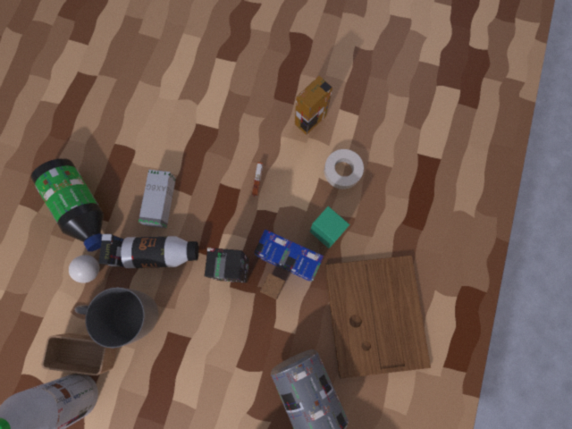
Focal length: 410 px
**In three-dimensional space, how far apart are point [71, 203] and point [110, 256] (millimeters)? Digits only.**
100

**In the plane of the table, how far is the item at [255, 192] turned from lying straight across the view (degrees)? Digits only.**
81

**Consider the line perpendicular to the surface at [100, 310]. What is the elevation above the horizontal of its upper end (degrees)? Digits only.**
3

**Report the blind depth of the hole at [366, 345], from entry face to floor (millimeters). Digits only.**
6

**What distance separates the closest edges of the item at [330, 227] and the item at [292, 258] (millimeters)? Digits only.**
23

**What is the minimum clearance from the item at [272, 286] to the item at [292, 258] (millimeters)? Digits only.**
18

